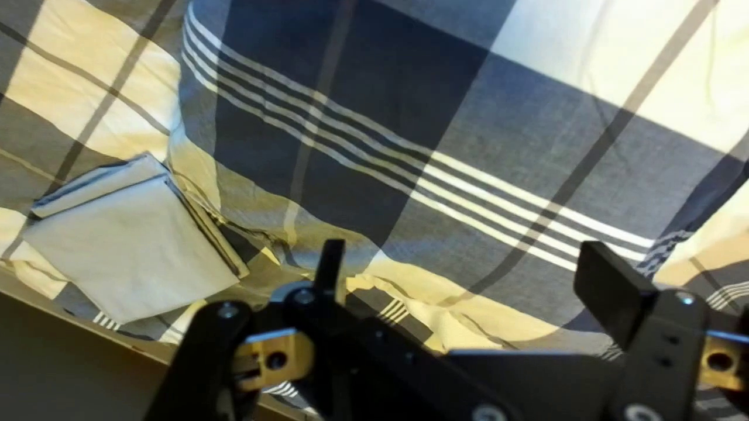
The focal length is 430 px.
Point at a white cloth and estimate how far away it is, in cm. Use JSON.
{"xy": [118, 235], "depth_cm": 53.2}
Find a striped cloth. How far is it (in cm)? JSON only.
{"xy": [469, 135], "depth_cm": 24.7}
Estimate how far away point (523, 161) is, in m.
0.252
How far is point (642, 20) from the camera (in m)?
0.222
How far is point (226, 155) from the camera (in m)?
0.325
